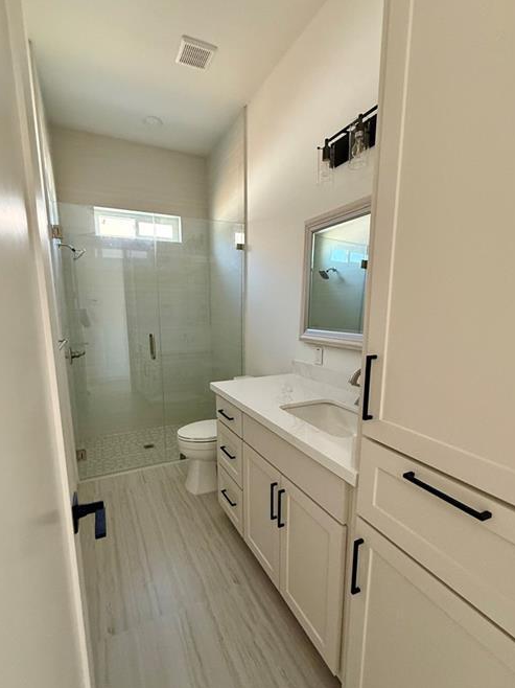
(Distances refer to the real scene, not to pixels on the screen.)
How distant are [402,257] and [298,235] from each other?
4.65 ft

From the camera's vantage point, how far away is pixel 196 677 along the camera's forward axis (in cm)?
112

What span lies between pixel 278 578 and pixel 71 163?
3.55 meters

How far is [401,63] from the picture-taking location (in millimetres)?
779

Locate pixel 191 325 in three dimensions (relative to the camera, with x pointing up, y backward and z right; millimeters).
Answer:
(173, -3313, -686)

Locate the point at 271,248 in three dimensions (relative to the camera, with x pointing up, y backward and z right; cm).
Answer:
(70, -245, 9)

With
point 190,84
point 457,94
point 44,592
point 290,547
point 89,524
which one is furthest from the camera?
point 190,84

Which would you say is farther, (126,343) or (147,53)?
(126,343)

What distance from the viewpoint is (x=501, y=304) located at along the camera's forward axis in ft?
1.99

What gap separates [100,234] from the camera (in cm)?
289

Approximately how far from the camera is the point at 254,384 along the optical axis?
1962mm

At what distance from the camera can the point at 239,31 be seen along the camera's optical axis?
196 cm

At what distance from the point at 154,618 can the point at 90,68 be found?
3.23 m

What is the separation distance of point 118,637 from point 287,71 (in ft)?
10.3

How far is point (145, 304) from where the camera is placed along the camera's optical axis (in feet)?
10.3

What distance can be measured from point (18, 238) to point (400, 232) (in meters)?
0.76

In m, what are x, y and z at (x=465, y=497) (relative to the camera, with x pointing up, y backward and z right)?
(-0.32, -0.65, 0.42)

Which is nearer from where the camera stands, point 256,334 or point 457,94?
point 457,94

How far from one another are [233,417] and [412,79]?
4.83 ft

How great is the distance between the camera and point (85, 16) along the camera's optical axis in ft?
6.07

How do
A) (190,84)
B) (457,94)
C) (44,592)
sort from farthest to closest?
1. (190,84)
2. (457,94)
3. (44,592)

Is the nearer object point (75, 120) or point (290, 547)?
point (290, 547)

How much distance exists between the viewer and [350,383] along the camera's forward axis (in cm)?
155
